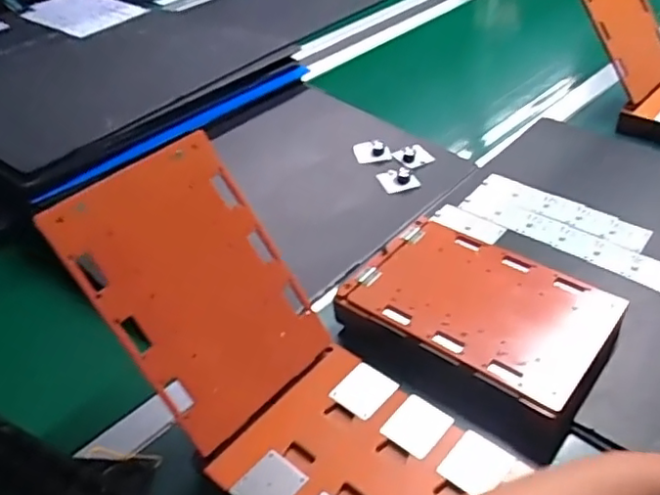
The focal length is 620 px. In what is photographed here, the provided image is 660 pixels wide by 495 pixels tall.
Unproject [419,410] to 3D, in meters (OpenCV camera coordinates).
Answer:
(0.079, 0.143, 0.545)

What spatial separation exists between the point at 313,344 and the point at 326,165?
0.360m

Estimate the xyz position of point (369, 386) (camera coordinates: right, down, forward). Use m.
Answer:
(0.036, 0.128, 0.570)

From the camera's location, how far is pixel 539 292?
2.037 ft

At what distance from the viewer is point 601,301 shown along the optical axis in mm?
600

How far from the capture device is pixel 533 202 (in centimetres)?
77.3

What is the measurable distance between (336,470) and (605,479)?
0.719 ft

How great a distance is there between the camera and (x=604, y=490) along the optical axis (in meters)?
0.366

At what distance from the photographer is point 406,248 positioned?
687 millimetres

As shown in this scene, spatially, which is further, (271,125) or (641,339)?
(271,125)

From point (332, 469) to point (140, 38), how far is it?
904mm

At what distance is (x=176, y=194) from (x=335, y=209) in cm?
33.7

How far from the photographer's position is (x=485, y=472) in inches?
19.66

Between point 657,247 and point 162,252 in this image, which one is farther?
point 657,247

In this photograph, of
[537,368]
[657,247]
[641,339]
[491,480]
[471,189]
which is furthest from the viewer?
[471,189]

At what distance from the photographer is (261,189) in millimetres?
847

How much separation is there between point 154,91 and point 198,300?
763 millimetres

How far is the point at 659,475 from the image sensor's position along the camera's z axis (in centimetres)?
36.8

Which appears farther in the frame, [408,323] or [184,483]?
[408,323]

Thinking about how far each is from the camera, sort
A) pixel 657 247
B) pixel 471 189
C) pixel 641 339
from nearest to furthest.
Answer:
1. pixel 641 339
2. pixel 657 247
3. pixel 471 189

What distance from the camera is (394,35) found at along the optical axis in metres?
1.240

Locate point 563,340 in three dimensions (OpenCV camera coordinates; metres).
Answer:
(0.216, 0.086, 0.568)

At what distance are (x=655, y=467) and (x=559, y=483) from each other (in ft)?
0.195
